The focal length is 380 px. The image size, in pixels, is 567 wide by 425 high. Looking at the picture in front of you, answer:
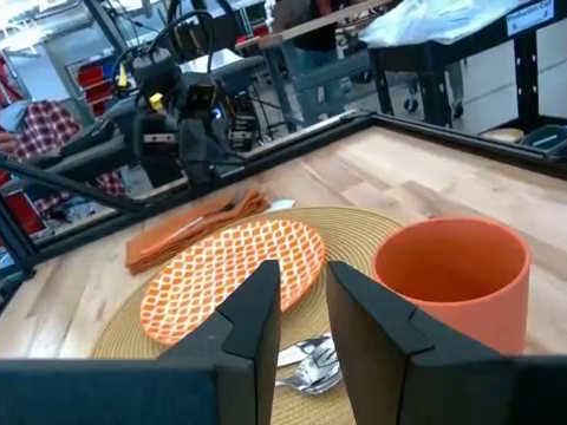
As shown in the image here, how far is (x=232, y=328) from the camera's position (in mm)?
66

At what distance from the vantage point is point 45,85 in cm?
292.6

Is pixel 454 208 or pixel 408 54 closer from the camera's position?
pixel 454 208

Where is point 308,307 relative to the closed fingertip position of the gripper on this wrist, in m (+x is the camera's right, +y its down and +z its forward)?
(0.016, 0.067, 0.240)

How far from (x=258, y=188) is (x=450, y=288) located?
1.486 feet

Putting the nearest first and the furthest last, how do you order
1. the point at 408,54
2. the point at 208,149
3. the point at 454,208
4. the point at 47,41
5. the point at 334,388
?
the point at 334,388
the point at 454,208
the point at 208,149
the point at 408,54
the point at 47,41

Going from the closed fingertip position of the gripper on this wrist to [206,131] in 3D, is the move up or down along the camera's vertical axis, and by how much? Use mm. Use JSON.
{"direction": "up", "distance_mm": 135}

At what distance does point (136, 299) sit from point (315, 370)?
0.257 metres

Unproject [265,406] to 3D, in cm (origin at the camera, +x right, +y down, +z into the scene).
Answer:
(-0.3, 3.5, 6.9)

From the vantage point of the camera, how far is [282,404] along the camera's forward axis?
0.269 meters

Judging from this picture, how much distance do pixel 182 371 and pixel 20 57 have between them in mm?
3583

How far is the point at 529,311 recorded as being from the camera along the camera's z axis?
0.924ft

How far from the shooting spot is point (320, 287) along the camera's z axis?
0.370 metres

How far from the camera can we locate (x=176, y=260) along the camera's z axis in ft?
1.517

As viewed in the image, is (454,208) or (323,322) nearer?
(323,322)

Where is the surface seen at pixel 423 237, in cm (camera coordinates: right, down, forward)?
(8.5, 1.6, 23.7)

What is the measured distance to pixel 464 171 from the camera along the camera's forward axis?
495 millimetres

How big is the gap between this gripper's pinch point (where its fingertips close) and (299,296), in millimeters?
252

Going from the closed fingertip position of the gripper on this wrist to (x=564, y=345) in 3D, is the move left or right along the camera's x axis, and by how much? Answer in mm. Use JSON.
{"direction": "right", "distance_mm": 175}

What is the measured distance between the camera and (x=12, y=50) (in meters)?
2.768

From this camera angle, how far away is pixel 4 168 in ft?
2.022

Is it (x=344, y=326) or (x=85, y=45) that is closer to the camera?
(x=344, y=326)

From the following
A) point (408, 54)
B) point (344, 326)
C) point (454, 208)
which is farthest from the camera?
point (408, 54)

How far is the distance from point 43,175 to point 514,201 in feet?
2.289

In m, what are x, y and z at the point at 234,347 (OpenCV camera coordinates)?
(-0.008, 0.021, 0.060)

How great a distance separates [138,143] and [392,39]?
0.748 m

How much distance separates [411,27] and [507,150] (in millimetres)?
580
